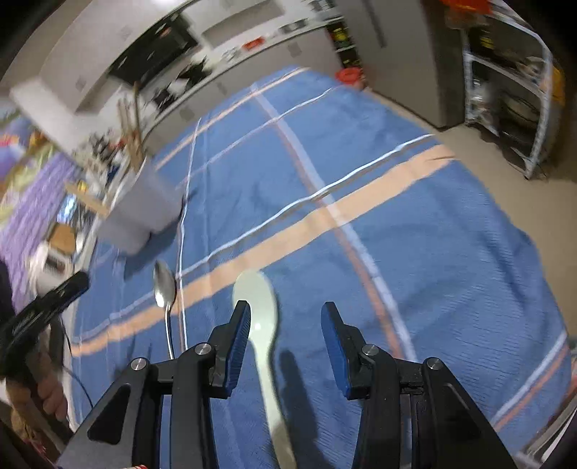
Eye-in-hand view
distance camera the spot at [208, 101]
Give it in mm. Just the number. 1653
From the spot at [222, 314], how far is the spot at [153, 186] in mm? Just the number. 193
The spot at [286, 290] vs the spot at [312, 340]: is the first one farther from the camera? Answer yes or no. yes
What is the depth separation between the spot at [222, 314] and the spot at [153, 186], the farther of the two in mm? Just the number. 51
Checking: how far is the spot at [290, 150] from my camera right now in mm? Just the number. 266
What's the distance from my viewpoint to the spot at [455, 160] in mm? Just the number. 153
